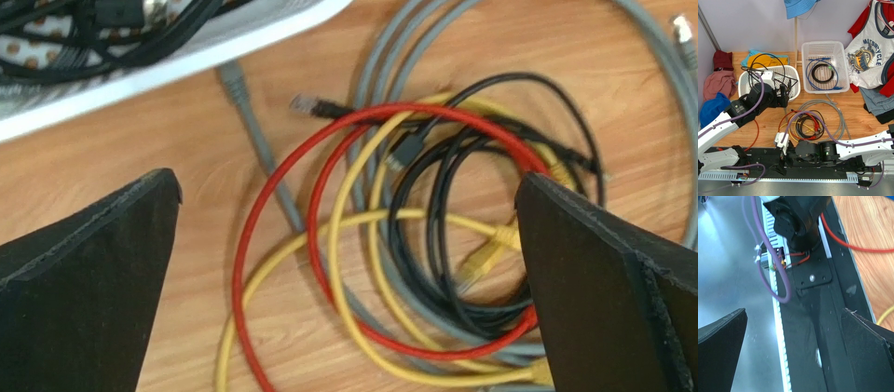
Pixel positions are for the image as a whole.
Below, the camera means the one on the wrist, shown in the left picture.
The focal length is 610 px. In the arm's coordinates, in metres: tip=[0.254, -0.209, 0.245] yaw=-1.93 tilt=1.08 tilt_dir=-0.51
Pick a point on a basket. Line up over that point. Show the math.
Basket: at (26, 114)
Spot straight below the gripper: (250, 208)
Offset right in the image ≈ -0.108 m
Offset up in the image ≈ 0.037 m
Image right, in the arm's axes = (cos(yaw), sin(yaw)) = (cos(-1.93), sin(-1.93)) = (-0.352, -0.936)
Image up, in the arm's axes = (-sin(yaw), cos(yaw)) = (0.936, -0.352)
Move = offset right × image right + offset up × image up = -0.108 × (-0.352, -0.936) + 0.037 × (0.936, -0.352) = (0.073, 0.088) m
New position = tip + move = (0.254, -0.209) + (0.073, 0.088) = (0.327, -0.121) m
Length of the move = √(0.073² + 0.088²) = 0.114 m
Lined up before the move (within 0.02 m)? 0.114 ≥ 0.02, so no
